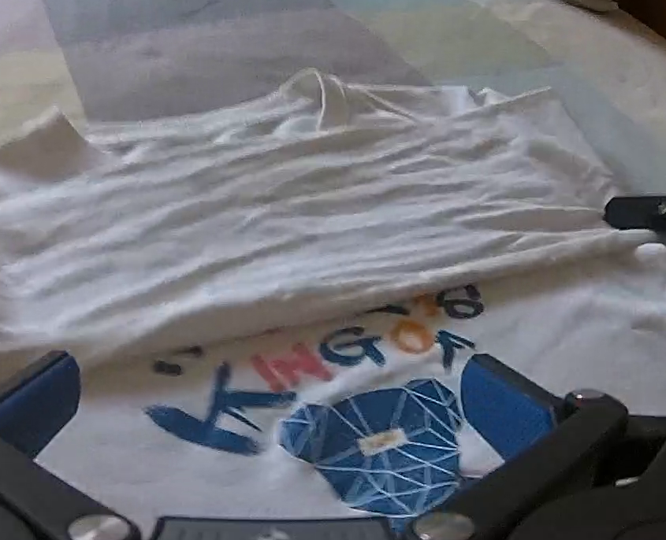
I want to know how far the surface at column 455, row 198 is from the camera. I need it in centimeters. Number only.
31
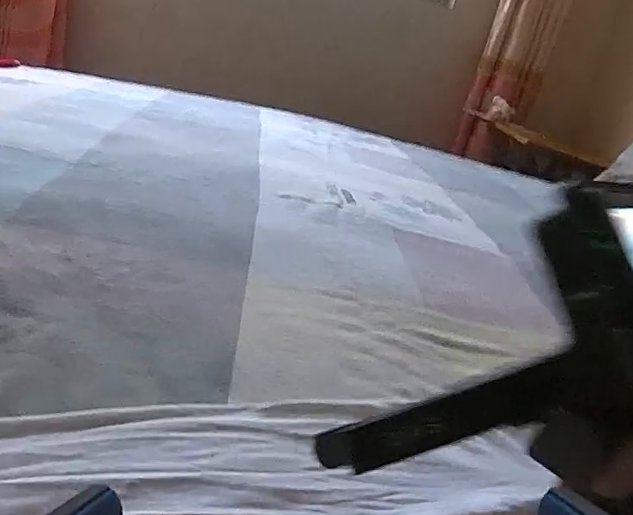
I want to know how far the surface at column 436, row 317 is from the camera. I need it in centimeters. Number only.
60
